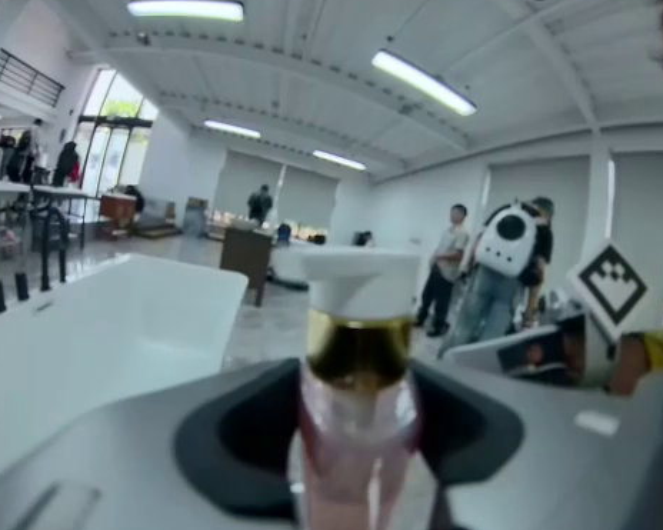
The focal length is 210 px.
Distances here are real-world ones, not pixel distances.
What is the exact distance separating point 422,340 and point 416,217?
8.938ft

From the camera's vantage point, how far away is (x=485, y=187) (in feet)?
8.79

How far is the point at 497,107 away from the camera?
5.865 ft

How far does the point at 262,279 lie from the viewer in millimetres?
2101

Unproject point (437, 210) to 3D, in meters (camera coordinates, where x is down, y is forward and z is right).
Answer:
(-0.981, 3.550, 1.923)

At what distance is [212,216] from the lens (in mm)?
5282

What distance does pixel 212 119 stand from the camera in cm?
359.4

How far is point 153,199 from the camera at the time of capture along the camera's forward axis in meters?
4.70

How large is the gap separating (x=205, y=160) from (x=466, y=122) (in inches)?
228.23

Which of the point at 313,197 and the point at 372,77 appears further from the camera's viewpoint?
the point at 313,197

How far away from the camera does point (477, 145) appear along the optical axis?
8.437 ft

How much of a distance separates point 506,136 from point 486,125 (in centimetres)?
32.2

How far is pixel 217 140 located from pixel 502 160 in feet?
20.45

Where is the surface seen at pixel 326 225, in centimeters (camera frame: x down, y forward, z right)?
(-116.1, 617.2, -15.2)

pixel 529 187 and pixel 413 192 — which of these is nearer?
pixel 529 187

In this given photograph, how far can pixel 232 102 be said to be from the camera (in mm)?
3288

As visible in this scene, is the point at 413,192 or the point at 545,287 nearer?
the point at 545,287
